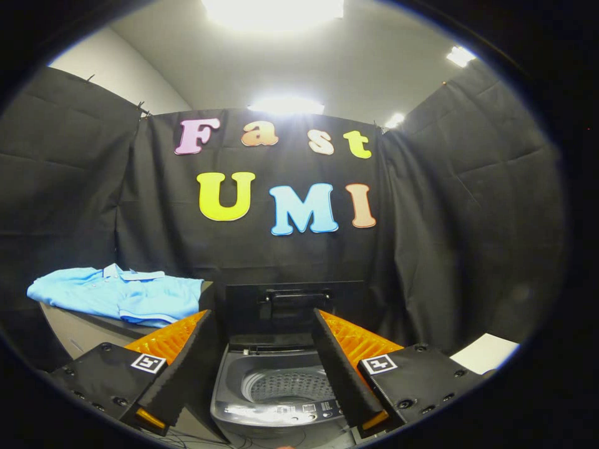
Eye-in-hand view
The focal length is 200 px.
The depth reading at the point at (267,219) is 107.7 centimeters.
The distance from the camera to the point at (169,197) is 95.3 centimeters.
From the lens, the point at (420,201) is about 104.4 centimeters away.
